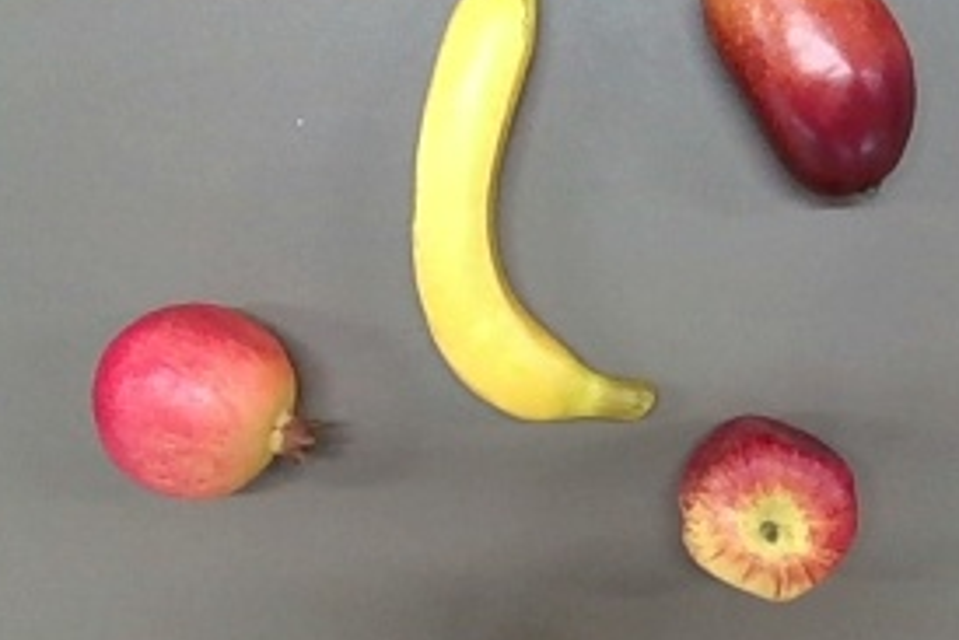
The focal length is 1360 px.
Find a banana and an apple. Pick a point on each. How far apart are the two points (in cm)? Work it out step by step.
Banana: at (502, 351), depth ≈ 53.6 cm
Apple: at (764, 494), depth ≈ 51.2 cm
Gap in the image plane ≈ 11.3 cm
Depth gap = 53.6 − 51.2 = 2.4 cm
Total distance = √(gap in the image plane² + depth gap²) = √(11.3² + 2.4²) = 11.6 cm
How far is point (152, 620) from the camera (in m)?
0.59
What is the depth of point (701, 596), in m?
0.58
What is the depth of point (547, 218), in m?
0.56
